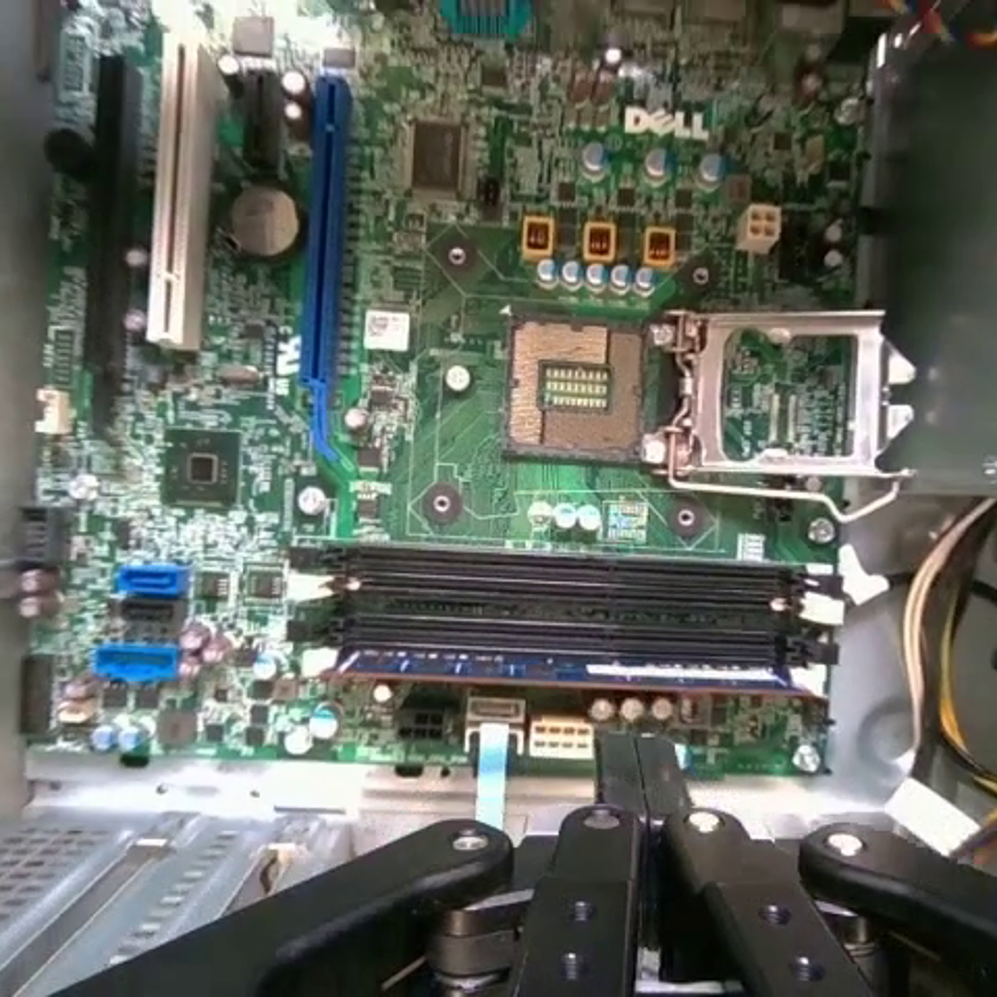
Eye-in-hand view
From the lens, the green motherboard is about 25 cm away.
